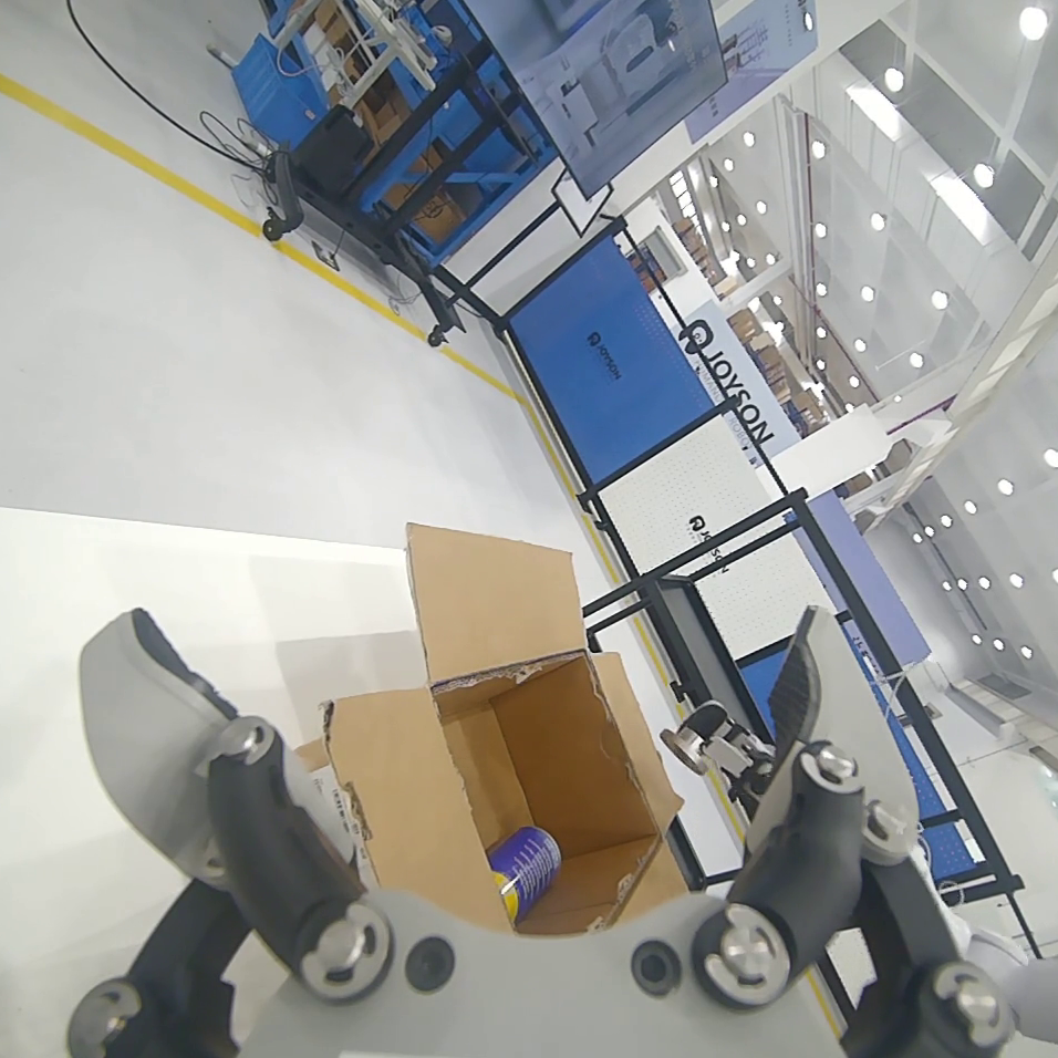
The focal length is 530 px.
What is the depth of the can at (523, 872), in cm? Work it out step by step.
Actual size ~ 6.6 cm
Edges: (494, 847), (545, 890)
Apparent size = sqrt((545 - 494)**2 + (890 - 847)**2) = 67 px
Depth = focal length * actual size / apparent size = 530 * 6.6 / 67 = 52.2 cm
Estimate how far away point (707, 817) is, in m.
2.876
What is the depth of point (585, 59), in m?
2.069
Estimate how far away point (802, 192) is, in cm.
445.1
